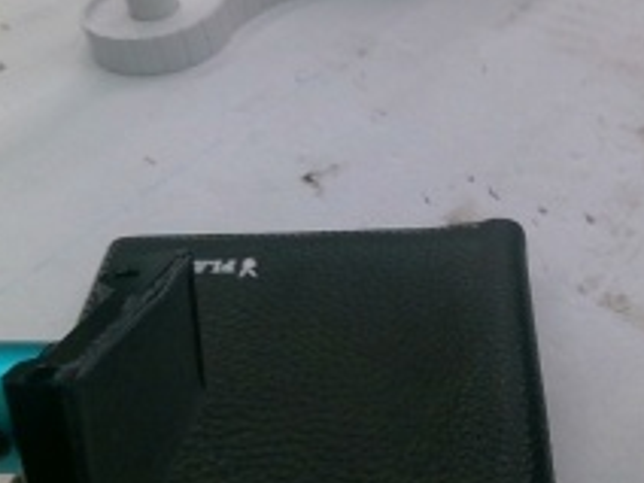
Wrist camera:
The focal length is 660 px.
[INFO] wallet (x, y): (x=344, y=405)
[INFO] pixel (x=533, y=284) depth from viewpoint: 17.9 cm.
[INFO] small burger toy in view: No.
